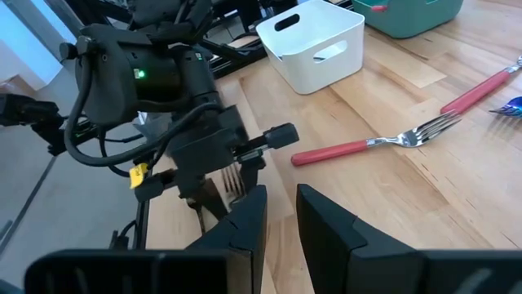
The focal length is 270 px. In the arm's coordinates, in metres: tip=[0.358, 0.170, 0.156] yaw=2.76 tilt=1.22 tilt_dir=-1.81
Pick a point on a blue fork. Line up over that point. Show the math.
Blue fork: at (511, 109)
Where the gripper would land: below the image
Offset right in the image ≈ 0.224 m
Offset up in the image ≈ 0.175 m
Image right, in the arm's axes = (cos(yaw), sin(yaw)) = (cos(2.76), sin(2.76)) = (-0.928, 0.372)
Image up, in the arm's axes = (-sin(yaw), cos(yaw)) = (-0.372, -0.928)
Move = offset right × image right + offset up × image up = 0.224 × (-0.928, 0.372) + 0.175 × (-0.372, -0.928) = (-0.273, -0.079) m
Goal = tip + move = (0.358, 0.170) + (-0.273, -0.079) = (0.085, 0.091) m
Distance to move = √((-0.273)² + (-0.079)²) = 0.284 m
Lined up already (within 0.02 m)? 0.284 ≥ 0.02, so no
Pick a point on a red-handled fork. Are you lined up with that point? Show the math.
Red-handled fork: at (413, 138)
Where the gripper would land: below the image
Offset right in the image ≈ 0.122 m
Offset up in the image ≈ 0.171 m
Image right, in the arm's axes = (cos(yaw), sin(yaw)) = (cos(2.76), sin(2.76)) = (-0.928, 0.372)
Image up, in the arm's axes = (-sin(yaw), cos(yaw)) = (-0.372, -0.928)
Move = offset right × image right + offset up × image up = 0.122 × (-0.928, 0.372) + 0.171 × (-0.372, -0.928) = (-0.177, -0.113) m
Goal = tip + move = (0.358, 0.170) + (-0.177, -0.113) = (0.181, 0.057) m
Distance to move = √((-0.177)² + (-0.113)²) = 0.210 m
Lined up (within 0.02 m)? 0.210 ≥ 0.02, so no
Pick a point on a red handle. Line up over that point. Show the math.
Red handle: at (461, 104)
Where the gripper would land: below the image
Offset right in the image ≈ 0.189 m
Offset up in the image ≈ 0.203 m
Image right, in the arm's axes = (cos(yaw), sin(yaw)) = (cos(2.76), sin(2.76)) = (-0.928, 0.372)
Image up, in the arm's axes = (-sin(yaw), cos(yaw)) = (-0.372, -0.928)
Move = offset right × image right + offset up × image up = 0.189 × (-0.928, 0.372) + 0.203 × (-0.372, -0.928) = (-0.251, -0.118) m
Goal = tip + move = (0.358, 0.170) + (-0.251, -0.118) = (0.107, 0.052) m
Distance to move = √((-0.251)² + (-0.118)²) = 0.277 m
Lined up already (within 0.02 m)? 0.277 ≥ 0.02, so no
